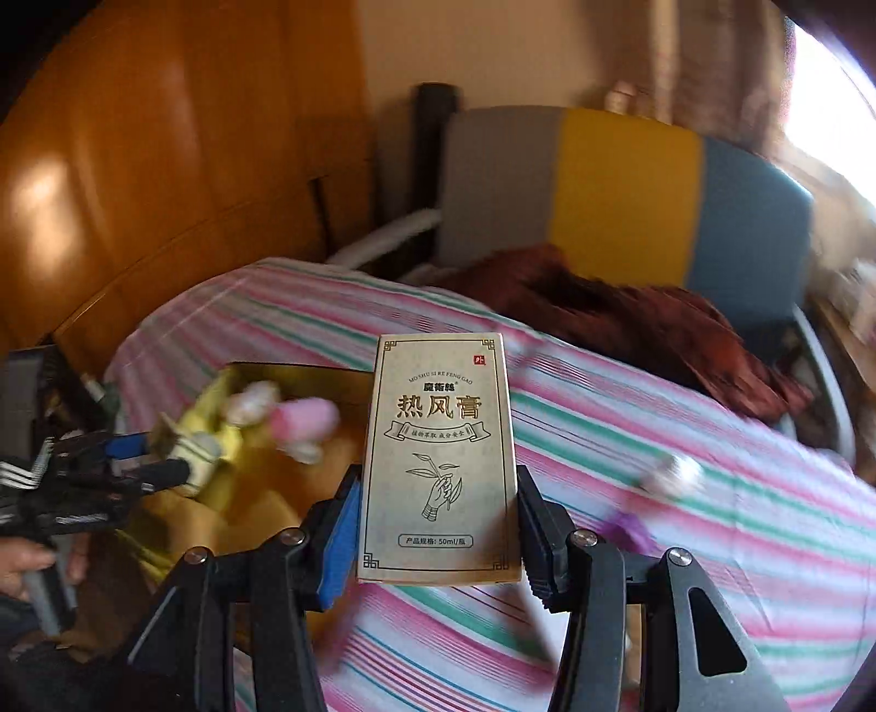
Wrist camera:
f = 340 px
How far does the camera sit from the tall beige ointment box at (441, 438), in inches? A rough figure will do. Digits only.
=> 5
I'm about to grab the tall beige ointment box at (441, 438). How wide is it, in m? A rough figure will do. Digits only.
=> 0.05
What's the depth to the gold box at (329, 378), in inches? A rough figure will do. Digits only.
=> 14
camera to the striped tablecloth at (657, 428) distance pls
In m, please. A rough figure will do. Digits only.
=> 0.32
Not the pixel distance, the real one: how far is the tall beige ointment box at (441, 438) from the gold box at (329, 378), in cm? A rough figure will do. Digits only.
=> 27
